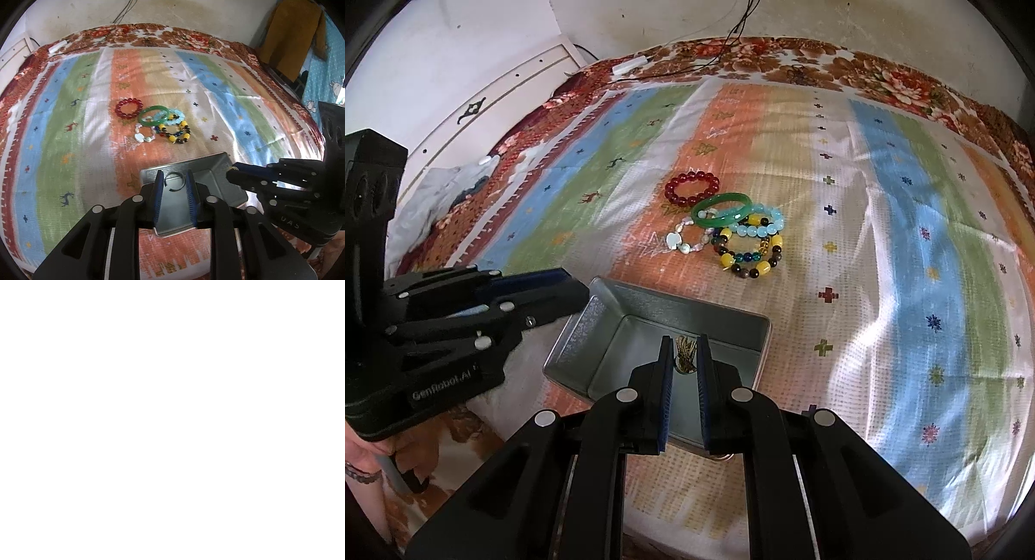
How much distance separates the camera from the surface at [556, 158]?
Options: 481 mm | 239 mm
481 mm
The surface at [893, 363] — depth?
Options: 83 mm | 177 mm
177 mm
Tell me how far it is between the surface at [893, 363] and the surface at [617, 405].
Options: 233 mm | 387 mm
233 mm
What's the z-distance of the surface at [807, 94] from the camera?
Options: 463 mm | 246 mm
463 mm
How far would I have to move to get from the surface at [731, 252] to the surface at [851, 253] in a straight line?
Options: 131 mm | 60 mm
131 mm
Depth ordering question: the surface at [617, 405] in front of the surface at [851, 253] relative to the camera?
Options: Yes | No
Yes
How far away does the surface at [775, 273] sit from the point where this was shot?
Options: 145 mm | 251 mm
251 mm
